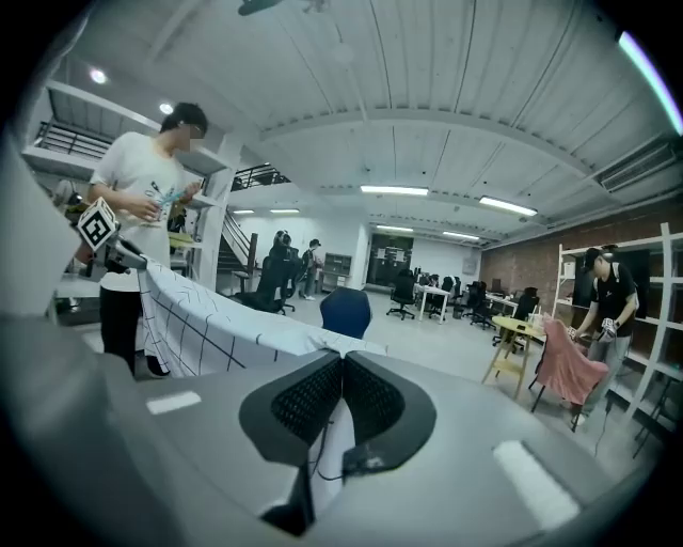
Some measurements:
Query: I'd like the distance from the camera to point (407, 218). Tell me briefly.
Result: The camera is 4.71 meters from point (407, 218).
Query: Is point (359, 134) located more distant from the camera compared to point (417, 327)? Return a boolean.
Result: False
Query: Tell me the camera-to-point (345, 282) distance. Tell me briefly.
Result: That's 4.67 meters.
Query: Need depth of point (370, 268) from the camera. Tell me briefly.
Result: The camera is 5.17 meters from point (370, 268).
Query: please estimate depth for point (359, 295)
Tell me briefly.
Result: Looks like 1.35 meters.
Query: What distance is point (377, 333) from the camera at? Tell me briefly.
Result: It's about 2.56 meters away.
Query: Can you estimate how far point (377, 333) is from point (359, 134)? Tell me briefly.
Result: ~3.06 meters
